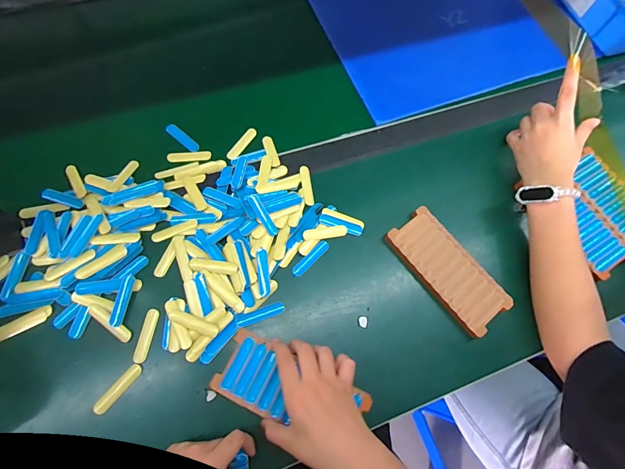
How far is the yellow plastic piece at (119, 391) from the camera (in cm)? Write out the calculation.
Opposite edges: (140, 365), (94, 413)
Actual size ≈ 7.8 cm
Size in the image = √((140 - 94)² + (413 - 365)²) = 66 px
Focal length ≈ 340 px
Distance from the camera = focal length × actual size / size in the image = 340 × 7.8 / 66 = 40.2 cm
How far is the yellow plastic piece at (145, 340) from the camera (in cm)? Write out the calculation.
Opposite edges: (154, 309), (137, 364)
Actual size ≈ 7.0 cm
Size in the image = √((154 - 137)² + (364 - 309)²) = 58 px
Distance from the camera = focal length × actual size / size in the image = 340 × 7.0 / 58 = 41.0 cm
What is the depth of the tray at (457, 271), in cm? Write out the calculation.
Opposite edges: (390, 230), (486, 333)
Actual size ≈ 19.3 cm
Size in the image = √((486 - 390)² + (333 - 230)²) = 141 px
Distance from the camera = focal length × actual size / size in the image = 340 × 19.3 / 141 = 46.5 cm
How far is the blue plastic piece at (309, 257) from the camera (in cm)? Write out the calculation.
Opposite edges: (293, 275), (327, 242)
Actual size ≈ 6.4 cm
Size in the image = √((327 - 293)² + (275 - 242)²) = 47 px
Distance from the camera = focal length × actual size / size in the image = 340 × 6.4 / 47 = 46.3 cm
